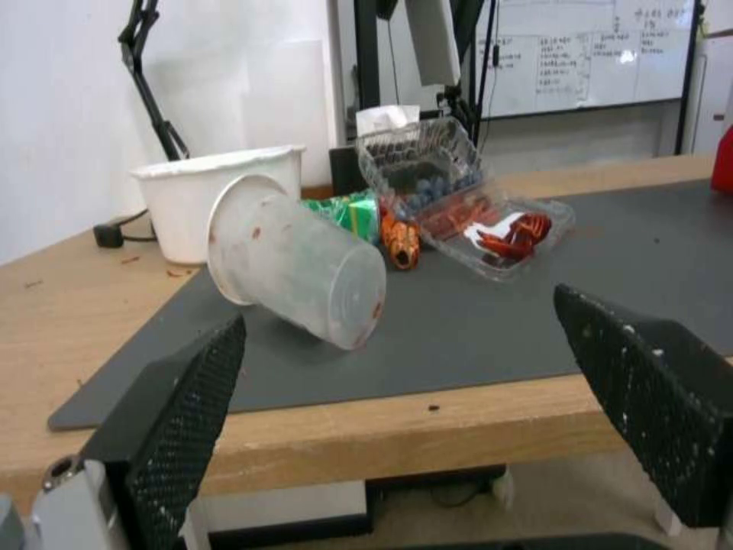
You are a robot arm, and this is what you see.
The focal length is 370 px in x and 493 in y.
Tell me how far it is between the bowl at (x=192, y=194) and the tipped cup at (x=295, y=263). 23.4 centimetres
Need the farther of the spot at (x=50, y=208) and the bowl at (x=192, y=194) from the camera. the spot at (x=50, y=208)
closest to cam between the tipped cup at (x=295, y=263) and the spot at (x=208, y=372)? the spot at (x=208, y=372)
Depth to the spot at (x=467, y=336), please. 26.4 centimetres
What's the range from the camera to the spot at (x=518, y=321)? 27.4 centimetres
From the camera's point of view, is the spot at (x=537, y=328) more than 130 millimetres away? yes
